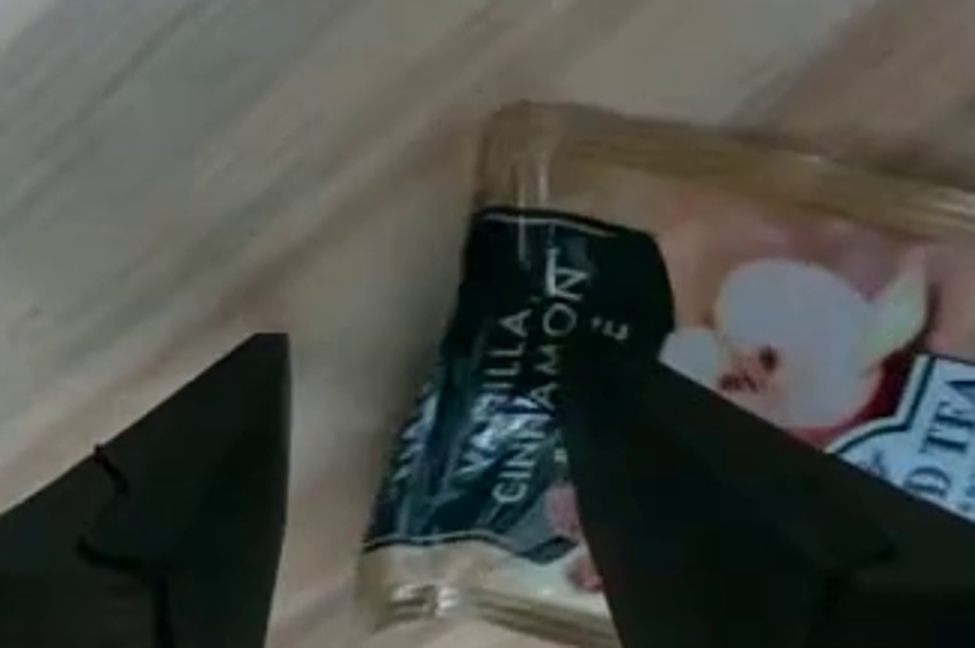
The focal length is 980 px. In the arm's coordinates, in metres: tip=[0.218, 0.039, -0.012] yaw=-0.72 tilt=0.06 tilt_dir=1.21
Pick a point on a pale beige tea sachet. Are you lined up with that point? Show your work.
Pale beige tea sachet: at (790, 367)
Going straight down, the gripper lands at: (435, 379)
Offset right in the picture: about 0.037 m
Offset up in the picture: about 0.003 m
Picture right, in the arm's axes = (cos(yaw), sin(yaw)) = (cos(-0.72), sin(-0.72)) = (0.752, -0.659)
Picture up, in the arm's axes = (-sin(yaw), cos(yaw)) = (0.659, 0.752)
Move = offset right * picture right + offset up * picture up = 0.037 * (0.752, -0.659) + 0.003 * (0.659, 0.752) = (0.030, -0.022) m
New position = tip + move = (0.218, 0.039) + (0.030, -0.022) = (0.248, 0.017) m
Length of the move = sqrt(0.030^2 + (-0.022)^2) = 0.037 m
Lined up (within 0.02 m)? 0.037 >= 0.02, so no
